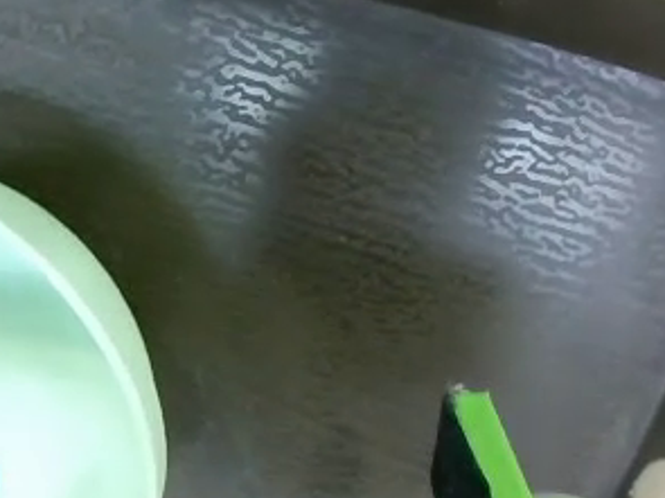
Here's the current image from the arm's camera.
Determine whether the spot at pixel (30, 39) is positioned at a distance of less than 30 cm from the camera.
Yes
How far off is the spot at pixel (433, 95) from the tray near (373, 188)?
24 mm
